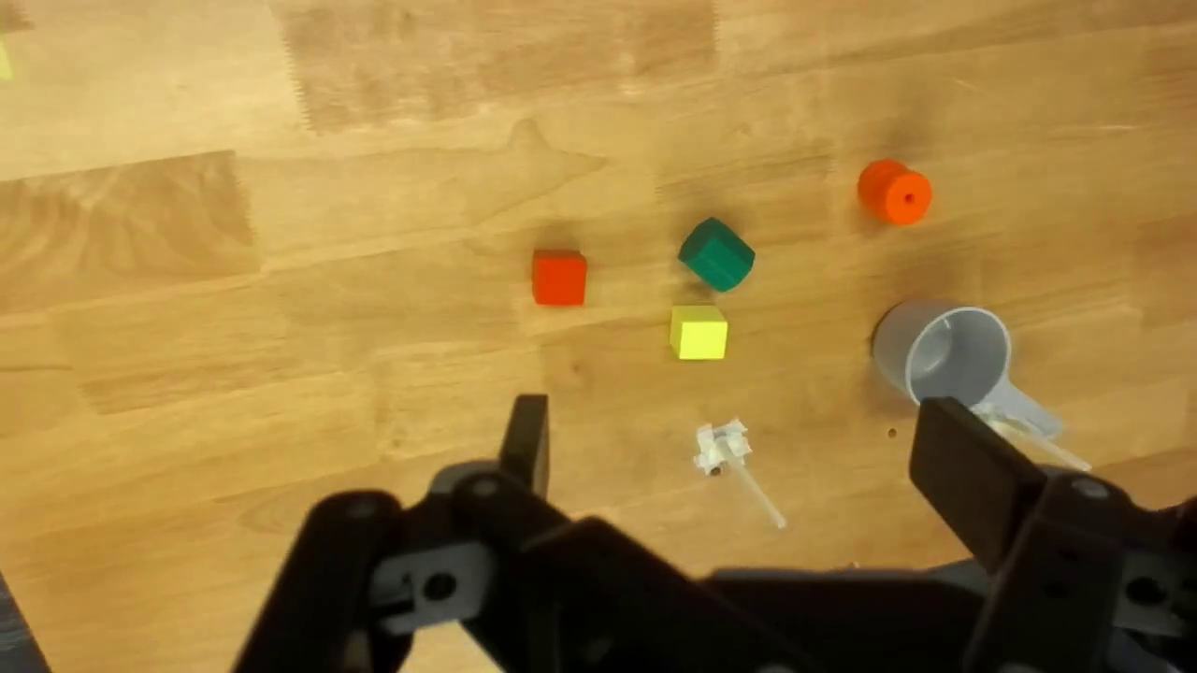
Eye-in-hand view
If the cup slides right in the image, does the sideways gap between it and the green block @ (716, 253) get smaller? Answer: no
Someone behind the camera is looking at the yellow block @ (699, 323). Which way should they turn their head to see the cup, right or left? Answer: right
